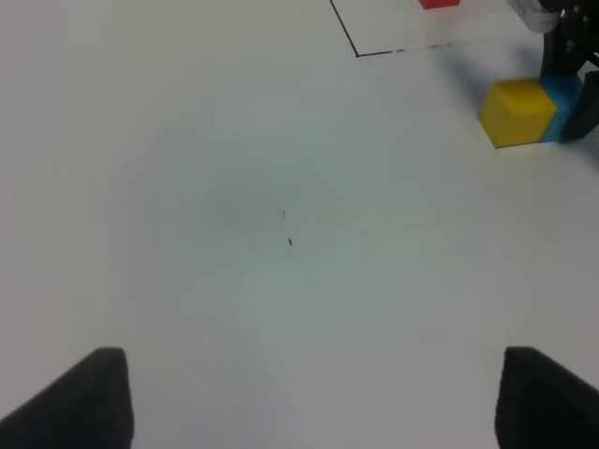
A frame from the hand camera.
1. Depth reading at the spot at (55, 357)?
about 35.0 centimeters
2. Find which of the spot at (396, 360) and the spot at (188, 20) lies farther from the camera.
the spot at (188, 20)
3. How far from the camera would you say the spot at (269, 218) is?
about 41.9 centimeters
